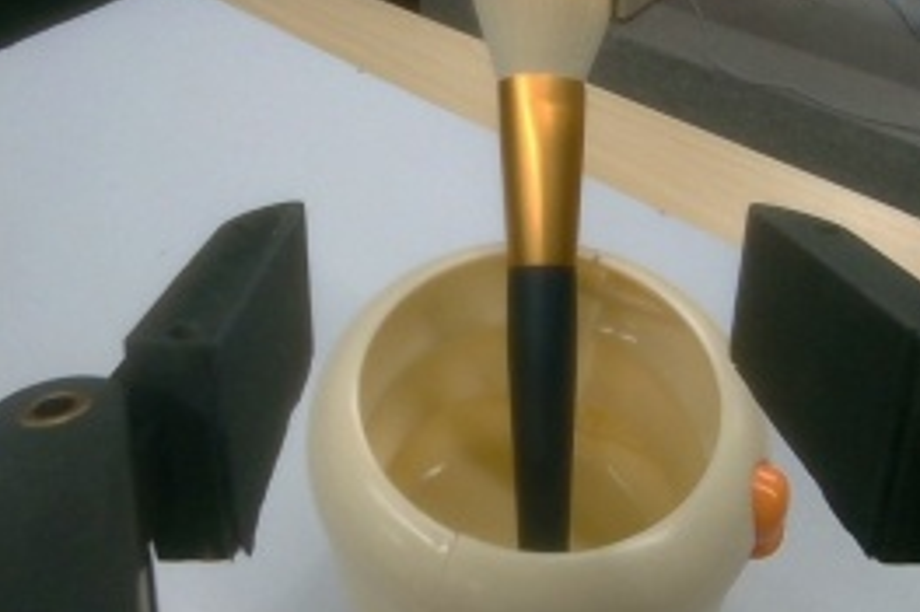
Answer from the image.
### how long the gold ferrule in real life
4.6 centimetres end to end.

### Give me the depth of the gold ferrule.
Depth: 18.7 centimetres.

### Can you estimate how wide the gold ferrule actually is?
That'd be about 1.9 centimetres.

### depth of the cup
22.5 centimetres or so.

